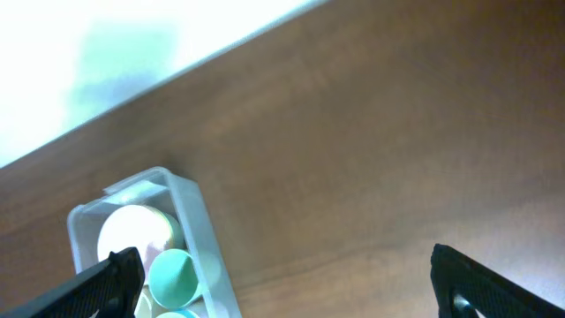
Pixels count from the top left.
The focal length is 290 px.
In the robot's wrist image, does the tool tip move up or down to aim at the green cup at (173,279)?
[A] up
[B] down
[B]
Should the TCP slide left or right to align with the green cup at (173,279)?
[A] left
[B] right
[A]
how far is the container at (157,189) away from the gripper tips
[A] 0.259 m
[B] 0.156 m
[C] 0.430 m
[C]
